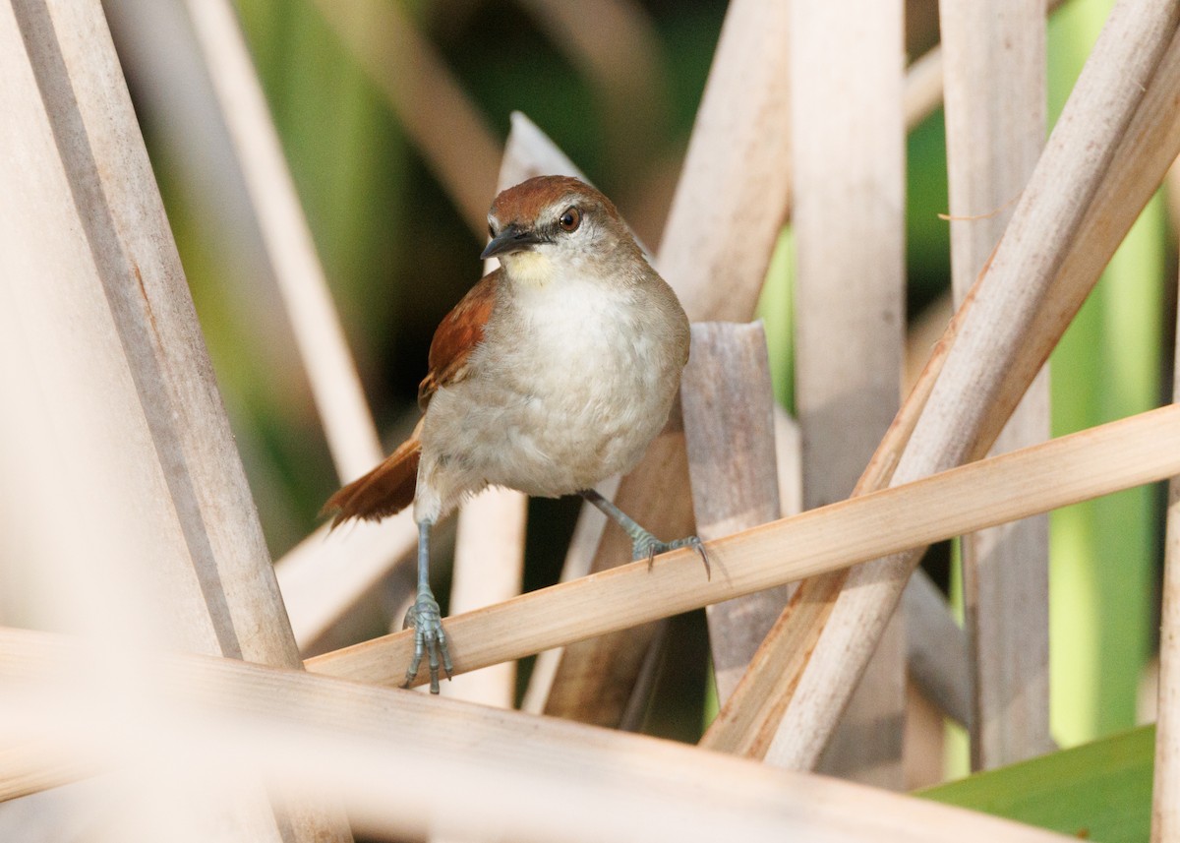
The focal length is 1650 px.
the small brown bird at 537,378 distance from lens:
32 cm
